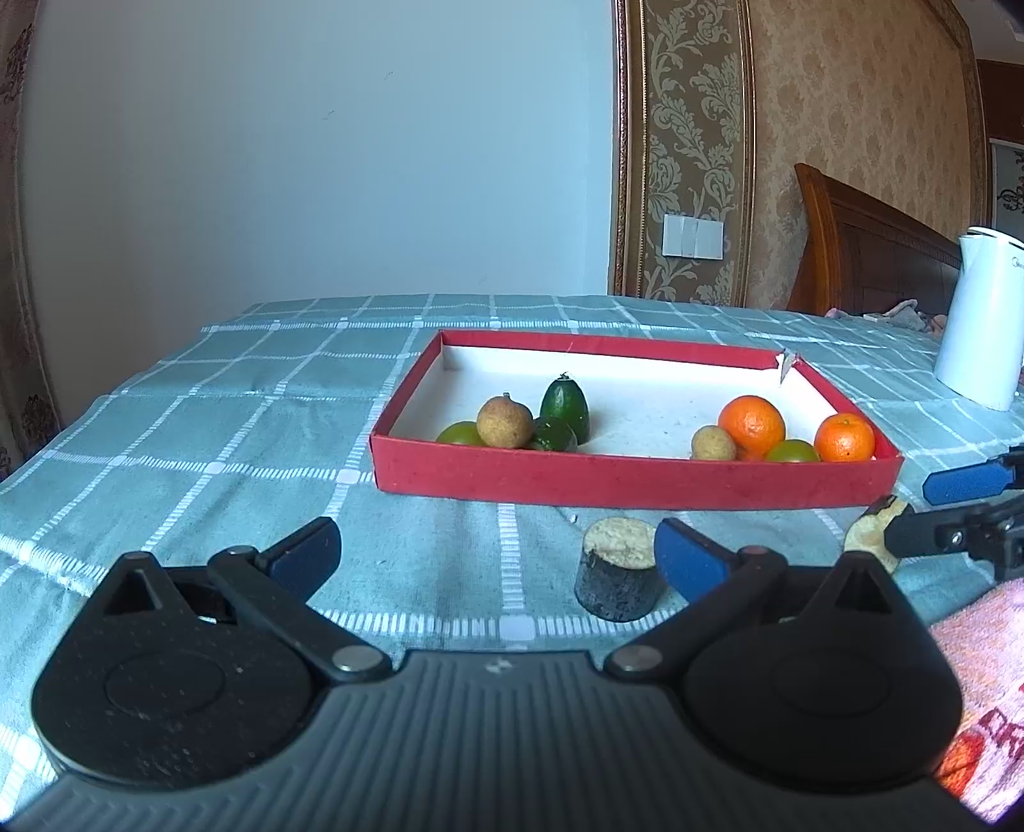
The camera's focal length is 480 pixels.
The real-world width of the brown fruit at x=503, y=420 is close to 0.026 meters.
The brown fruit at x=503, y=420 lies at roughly 0.219 meters from the camera.
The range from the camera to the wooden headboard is 1.089 meters.
